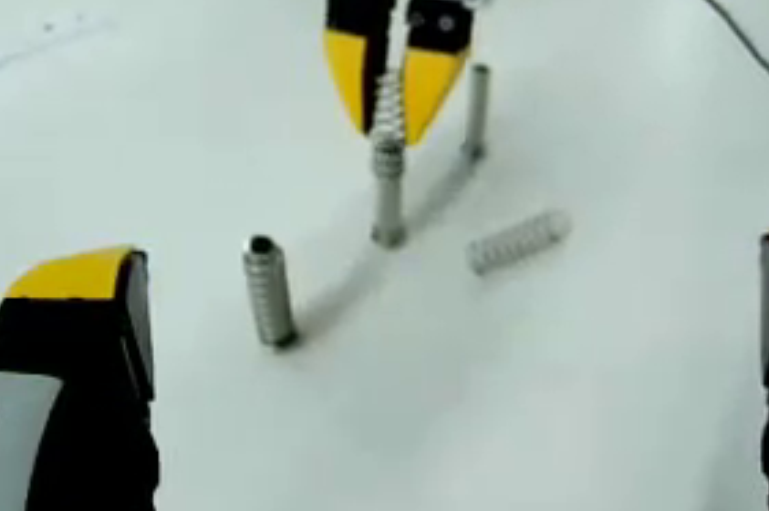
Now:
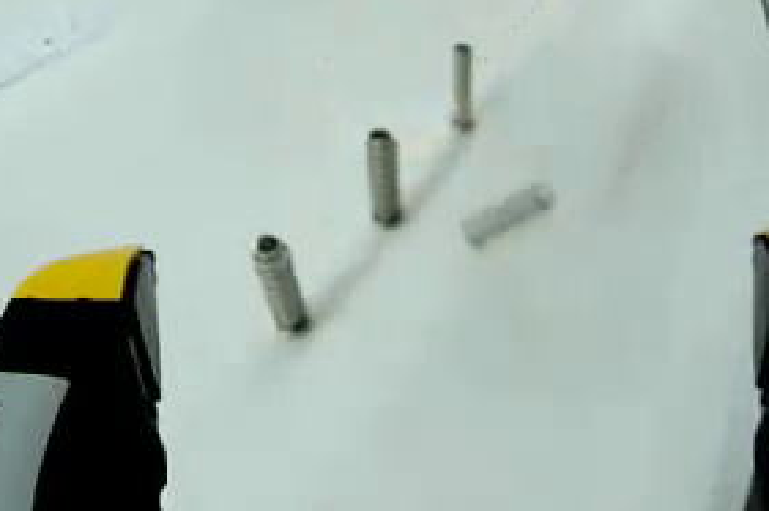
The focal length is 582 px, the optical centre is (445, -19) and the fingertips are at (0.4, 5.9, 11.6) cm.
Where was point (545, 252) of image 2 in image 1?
[554, 286]
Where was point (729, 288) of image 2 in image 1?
[738, 313]
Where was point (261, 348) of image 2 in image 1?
[245, 357]
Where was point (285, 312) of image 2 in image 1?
[272, 325]
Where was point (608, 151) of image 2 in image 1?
[622, 188]
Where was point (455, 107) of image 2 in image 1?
[467, 130]
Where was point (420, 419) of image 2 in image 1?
[413, 447]
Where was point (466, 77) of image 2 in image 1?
[482, 99]
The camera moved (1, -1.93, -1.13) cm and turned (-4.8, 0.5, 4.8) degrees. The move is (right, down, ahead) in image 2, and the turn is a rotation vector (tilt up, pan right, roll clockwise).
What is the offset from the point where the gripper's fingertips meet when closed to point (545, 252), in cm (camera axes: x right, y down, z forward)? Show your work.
Match in image 1: (554, 286)
Lens distortion: too large to triangulate
Depth by eye ~ 26.6 cm
Right of the camera ~ 5.0 cm
Down from the camera ~ 13.6 cm
Offset = (right, down, depth) - fingertips = (5.0, 13.6, 26.6) - (0.4, 5.9, 11.6) = (4.6, 7.7, 15.0) cm
Between the fingers? no
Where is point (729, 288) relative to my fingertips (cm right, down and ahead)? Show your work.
Match in image 1: (738, 313)
Lens distortion: too large to triangulate
Depth by eye ~ 23.0 cm
Right of the camera ~ 13.8 cm
Down from the camera ~ 15.0 cm
Offset = (right, down, depth) - fingertips = (13.8, 15.0, 23.0) - (0.4, 5.9, 11.6) = (13.4, 9.1, 11.4) cm
Between the fingers? no
